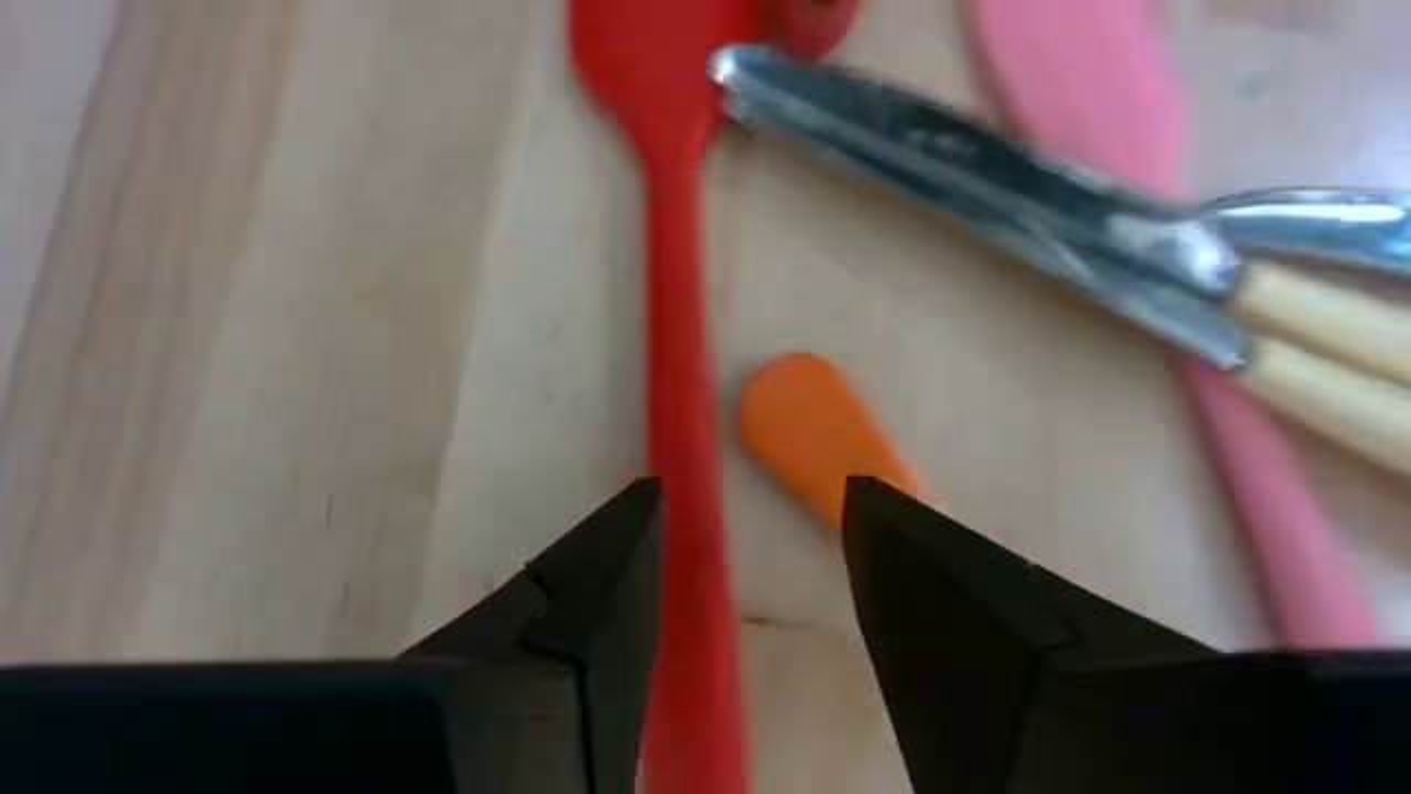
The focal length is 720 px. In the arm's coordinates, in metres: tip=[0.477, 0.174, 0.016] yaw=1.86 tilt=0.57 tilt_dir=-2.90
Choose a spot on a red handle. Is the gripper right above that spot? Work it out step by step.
Red handle: at (684, 398)
Spot straight below the gripper: (756, 521)
Error right in the image ~ -0.013 m
Error up in the image ~ 0.020 m
Image right, in the arm's axes = (cos(yaw), sin(yaw)) = (cos(1.86), sin(1.86)) = (-0.285, 0.958)
Image up, in the arm's axes = (-sin(yaw), cos(yaw)) = (-0.958, -0.285)
Move = error right * image right + error up * image up = -0.013 * (-0.285, 0.958) + 0.020 * (-0.958, -0.285) = (-0.015, -0.018) m
Target = tip + move = (0.477, 0.174) + (-0.015, -0.018) = (0.462, 0.156) m
Distance to move = sqrt((-0.015)**2 + (-0.018)**2) = 0.023 m
Lined up (within 0.02 m)? 0.023 >= 0.02, so no
